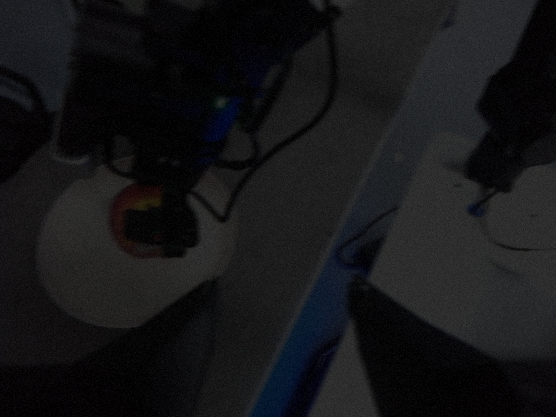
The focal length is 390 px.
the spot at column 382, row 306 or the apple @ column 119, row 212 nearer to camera spot at column 382, row 306
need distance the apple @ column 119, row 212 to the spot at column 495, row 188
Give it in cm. 41.9
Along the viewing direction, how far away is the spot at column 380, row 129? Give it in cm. 52.9
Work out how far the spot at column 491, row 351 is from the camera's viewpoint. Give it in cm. 39.4
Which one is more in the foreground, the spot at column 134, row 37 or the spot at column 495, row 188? spot at column 134, row 37
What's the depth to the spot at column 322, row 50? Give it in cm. 60.0
